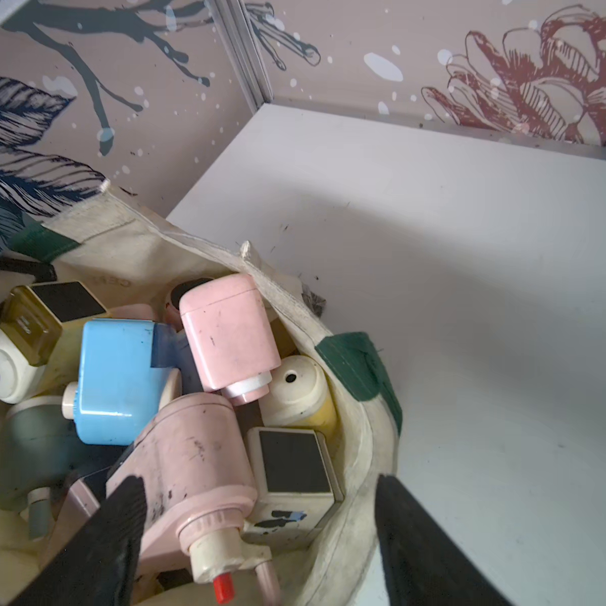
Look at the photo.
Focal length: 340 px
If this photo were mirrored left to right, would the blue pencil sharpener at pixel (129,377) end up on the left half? No.
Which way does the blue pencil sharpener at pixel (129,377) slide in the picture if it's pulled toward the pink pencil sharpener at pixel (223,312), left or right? Right.
